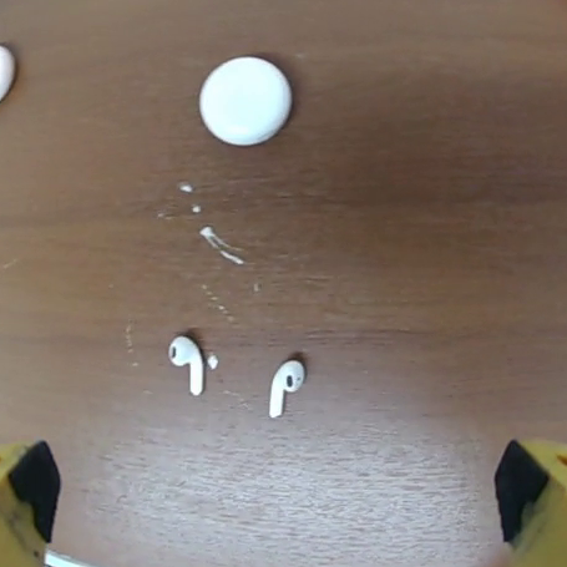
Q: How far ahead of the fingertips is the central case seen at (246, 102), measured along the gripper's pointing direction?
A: Around 0.215 meters.
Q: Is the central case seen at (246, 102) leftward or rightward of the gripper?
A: Left.
